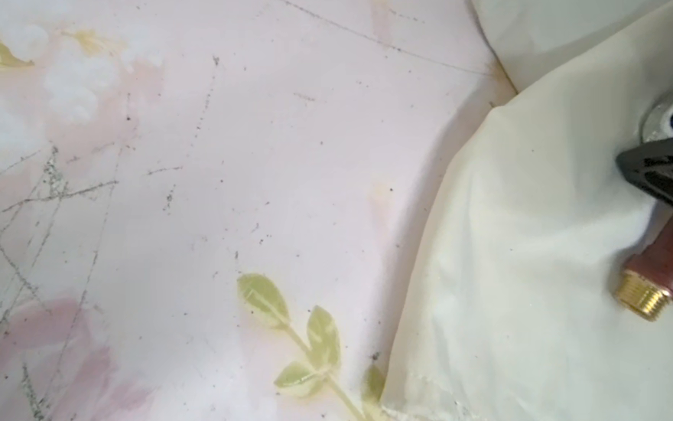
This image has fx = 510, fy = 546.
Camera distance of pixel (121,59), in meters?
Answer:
Approximately 0.20 meters.
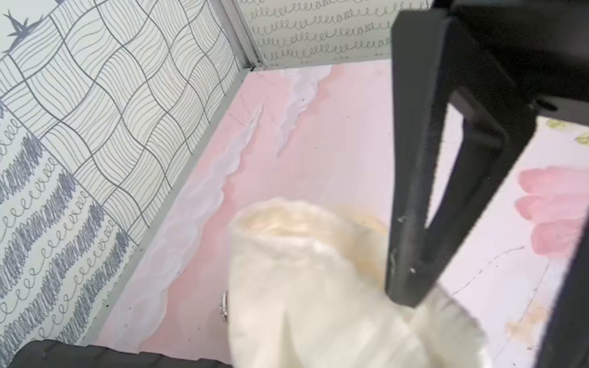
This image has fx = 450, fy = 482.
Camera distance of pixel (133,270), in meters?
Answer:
Approximately 0.62 meters.
